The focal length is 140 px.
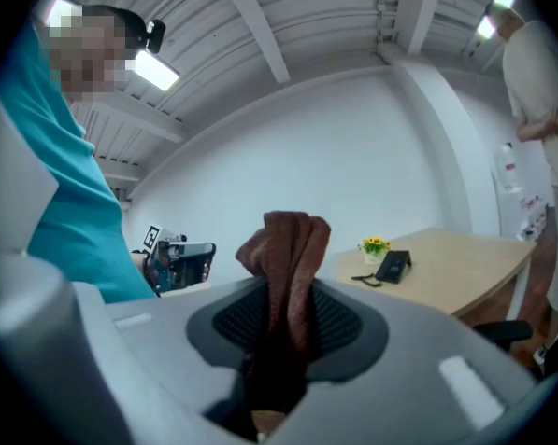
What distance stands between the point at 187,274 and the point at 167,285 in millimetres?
54

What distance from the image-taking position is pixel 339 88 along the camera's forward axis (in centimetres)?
106.8

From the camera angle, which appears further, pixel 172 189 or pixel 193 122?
pixel 172 189

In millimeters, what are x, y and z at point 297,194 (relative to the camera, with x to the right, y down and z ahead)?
(180, -272, 1337)

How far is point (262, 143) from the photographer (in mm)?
1438

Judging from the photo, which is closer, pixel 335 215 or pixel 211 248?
pixel 211 248

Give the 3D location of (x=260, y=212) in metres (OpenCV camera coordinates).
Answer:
(-0.199, -0.109, 1.493)

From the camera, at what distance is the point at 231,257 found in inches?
65.99

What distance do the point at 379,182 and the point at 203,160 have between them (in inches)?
84.41

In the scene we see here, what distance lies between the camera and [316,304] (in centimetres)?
8.4

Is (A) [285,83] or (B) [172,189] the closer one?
(A) [285,83]

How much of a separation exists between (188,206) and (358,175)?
7.271ft

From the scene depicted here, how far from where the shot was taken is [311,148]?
125.3 centimetres

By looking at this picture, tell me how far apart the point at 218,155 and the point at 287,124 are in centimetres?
96.6

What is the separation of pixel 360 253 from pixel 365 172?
2.367ft

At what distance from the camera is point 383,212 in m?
1.061

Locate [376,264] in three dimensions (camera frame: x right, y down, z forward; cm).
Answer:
(57.6, 26.0, 72.3)

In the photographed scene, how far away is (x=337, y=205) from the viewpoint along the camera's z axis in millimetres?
1207

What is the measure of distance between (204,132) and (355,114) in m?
1.904

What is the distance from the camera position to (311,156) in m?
1.260

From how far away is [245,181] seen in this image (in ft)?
5.049

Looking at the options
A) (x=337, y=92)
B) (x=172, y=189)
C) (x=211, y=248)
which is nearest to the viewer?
(x=211, y=248)

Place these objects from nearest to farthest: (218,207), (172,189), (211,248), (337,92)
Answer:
1. (211,248)
2. (337,92)
3. (218,207)
4. (172,189)
